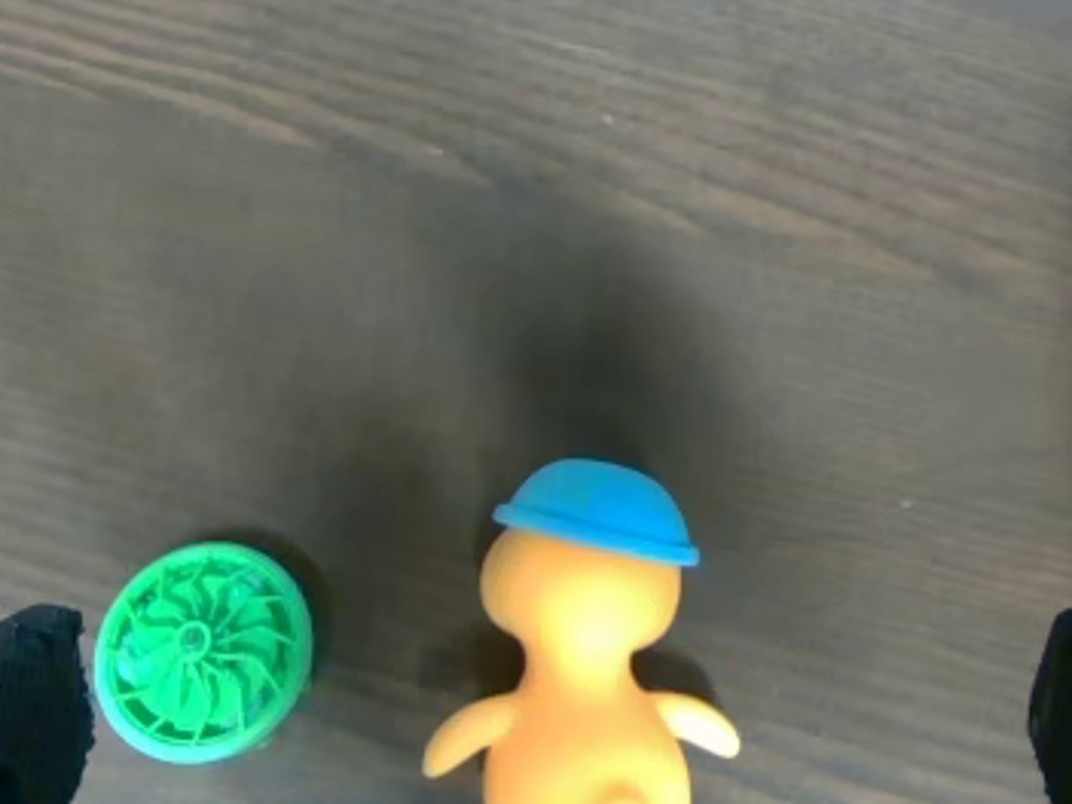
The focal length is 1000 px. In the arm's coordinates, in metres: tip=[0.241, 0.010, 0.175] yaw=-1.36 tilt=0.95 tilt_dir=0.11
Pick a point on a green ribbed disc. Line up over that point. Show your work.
Green ribbed disc: at (203, 655)
Where the gripper would land: (449, 763)
Error right in the picture ≈ -0.061 m
Error up in the picture ≈ 0.023 m
Picture right, in the arm's axes = (cos(yaw), sin(yaw)) = (cos(-1.36), sin(-1.36)) = (0.209, -0.978)
Picture up, in the arm's axes = (-sin(yaw), cos(yaw)) = (0.978, 0.209)
Move = error right × picture right + error up × picture up = -0.061 × (0.209, -0.978) + 0.023 × (0.978, 0.209) = (0.010, 0.064) m
Goal = tip + move = (0.241, 0.010) + (0.010, 0.064) = (0.251, 0.074) m
Distance to move = √(0.010² + 0.064²) = 0.065 m
Lined up already (within 0.02 m)? 0.065 ≥ 0.02, so no
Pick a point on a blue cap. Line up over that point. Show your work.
Blue cap: at (600, 505)
Where the gripper would land: (449, 763)
Error right in the picture ≈ 0.034 m
Error up in the picture ≈ 0.058 m
Picture right, in the arm's axes = (cos(yaw), sin(yaw)) = (cos(-1.36), sin(-1.36)) = (0.209, -0.978)
Picture up, in the arm's axes = (-sin(yaw), cos(yaw)) = (0.978, 0.209)
Move = error right × picture right + error up × picture up = 0.034 × (0.209, -0.978) + 0.058 × (0.978, 0.209) = (0.064, -0.021) m
Goal = tip + move = (0.241, 0.010) + (0.064, -0.021) = (0.305, -0.011) m
Distance to move = √(0.064² + (-0.021)²) = 0.067 m
Lined up already (within 0.02 m)? 0.067 ≥ 0.02, so no
